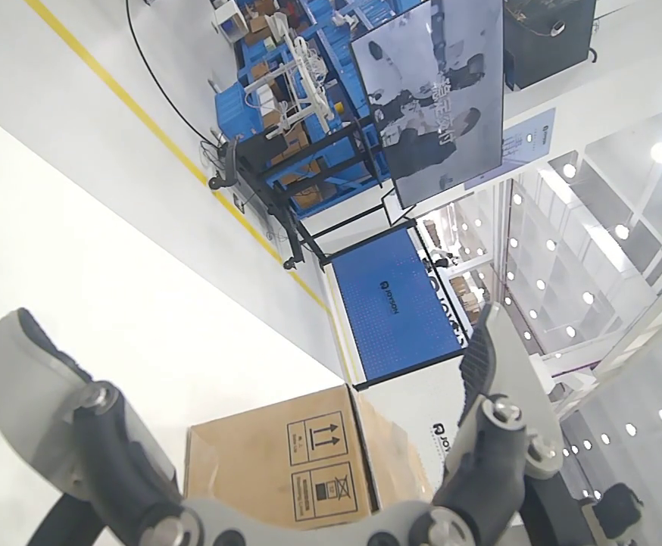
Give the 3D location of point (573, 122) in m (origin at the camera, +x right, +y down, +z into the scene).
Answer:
(2.205, -1.369, 3.393)

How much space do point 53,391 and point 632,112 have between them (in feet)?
15.174

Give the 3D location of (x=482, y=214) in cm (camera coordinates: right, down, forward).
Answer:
(227.0, -86.9, 558.6)

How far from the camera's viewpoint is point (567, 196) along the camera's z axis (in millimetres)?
5065

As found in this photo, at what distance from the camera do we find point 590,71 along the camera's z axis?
317.1 centimetres

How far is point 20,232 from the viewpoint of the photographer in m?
0.236

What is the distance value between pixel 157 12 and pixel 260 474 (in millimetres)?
3233

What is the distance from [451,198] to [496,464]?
384.5 cm

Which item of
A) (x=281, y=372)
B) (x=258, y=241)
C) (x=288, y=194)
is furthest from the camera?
(x=288, y=194)

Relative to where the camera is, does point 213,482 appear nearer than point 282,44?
Yes

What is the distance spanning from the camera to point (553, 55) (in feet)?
10.108

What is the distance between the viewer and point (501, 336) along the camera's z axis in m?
0.104

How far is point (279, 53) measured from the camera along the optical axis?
367.1 centimetres

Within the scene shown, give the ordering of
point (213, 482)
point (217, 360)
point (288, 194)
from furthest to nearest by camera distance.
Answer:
point (288, 194) → point (217, 360) → point (213, 482)

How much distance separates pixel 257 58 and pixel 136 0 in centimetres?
184.8

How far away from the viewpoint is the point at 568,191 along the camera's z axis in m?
5.072

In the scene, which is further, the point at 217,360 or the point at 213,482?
the point at 217,360

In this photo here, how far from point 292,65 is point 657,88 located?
3.231m

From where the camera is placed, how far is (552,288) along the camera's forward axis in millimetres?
6052

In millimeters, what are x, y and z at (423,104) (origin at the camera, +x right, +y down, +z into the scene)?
(554, -1013, 2256)

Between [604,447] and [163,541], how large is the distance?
27.310 ft

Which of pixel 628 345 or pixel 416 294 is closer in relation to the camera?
pixel 416 294

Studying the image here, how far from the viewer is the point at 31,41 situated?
1.222 metres
